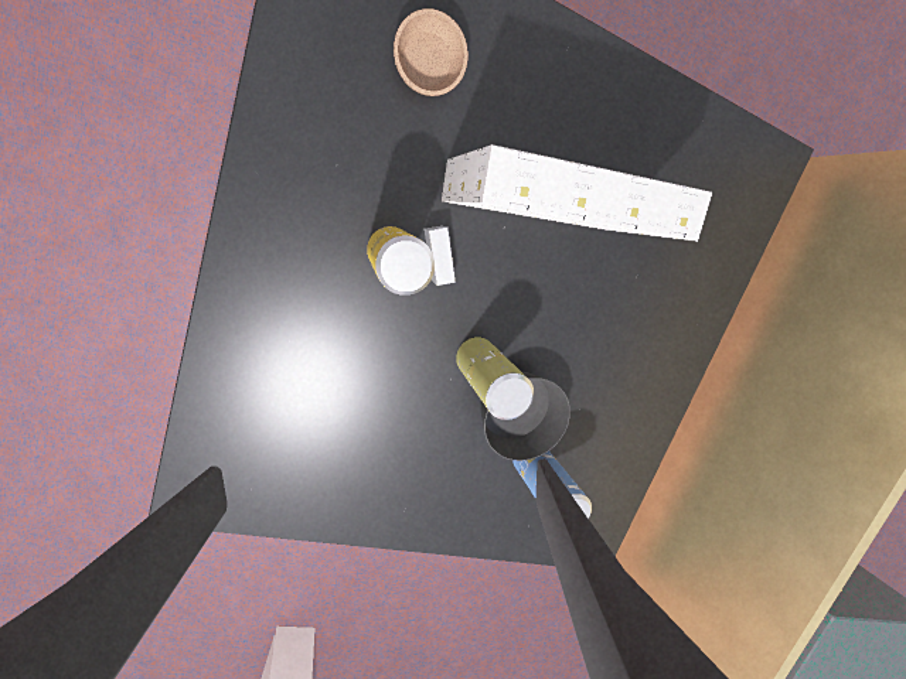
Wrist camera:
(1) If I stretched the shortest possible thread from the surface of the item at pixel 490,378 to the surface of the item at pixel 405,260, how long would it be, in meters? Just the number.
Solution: 0.122
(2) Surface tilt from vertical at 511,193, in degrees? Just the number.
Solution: 90
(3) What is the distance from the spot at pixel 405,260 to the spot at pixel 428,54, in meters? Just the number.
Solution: 0.239
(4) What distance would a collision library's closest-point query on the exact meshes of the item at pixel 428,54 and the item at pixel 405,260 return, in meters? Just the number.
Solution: 0.137
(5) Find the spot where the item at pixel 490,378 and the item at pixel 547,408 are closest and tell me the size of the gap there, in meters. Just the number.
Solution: 0.009
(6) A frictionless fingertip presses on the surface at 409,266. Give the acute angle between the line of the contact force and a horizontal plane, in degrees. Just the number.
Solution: 90
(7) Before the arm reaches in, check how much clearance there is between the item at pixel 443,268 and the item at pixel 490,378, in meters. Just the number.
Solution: 0.083
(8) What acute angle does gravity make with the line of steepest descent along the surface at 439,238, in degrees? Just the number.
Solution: 89
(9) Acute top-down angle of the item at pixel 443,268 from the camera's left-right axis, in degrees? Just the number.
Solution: 82
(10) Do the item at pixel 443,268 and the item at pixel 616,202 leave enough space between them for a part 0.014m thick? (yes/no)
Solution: Yes
